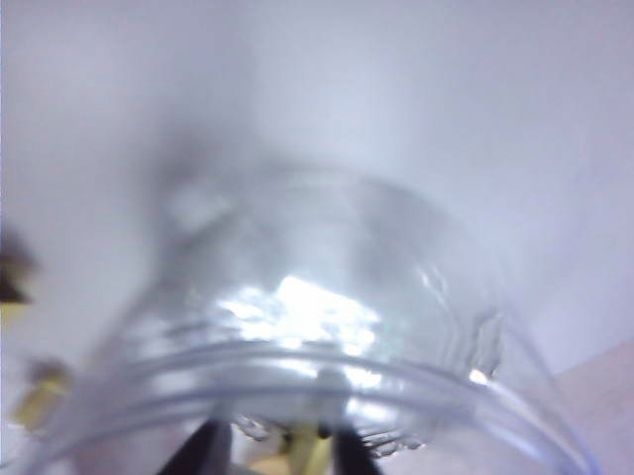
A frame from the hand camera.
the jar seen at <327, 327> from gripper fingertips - 0.032 m
